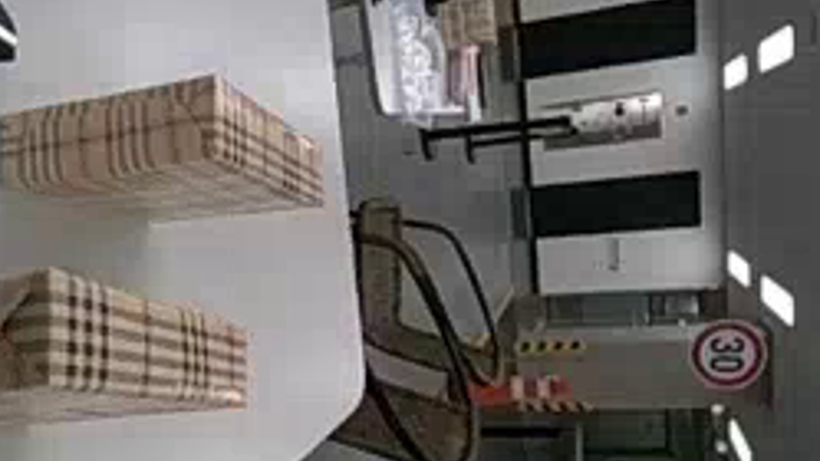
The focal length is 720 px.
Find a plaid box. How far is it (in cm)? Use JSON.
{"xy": [172, 149], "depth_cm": 27.0}
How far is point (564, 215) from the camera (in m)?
9.771
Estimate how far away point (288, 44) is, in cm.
57.9
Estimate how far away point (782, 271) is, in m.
6.768
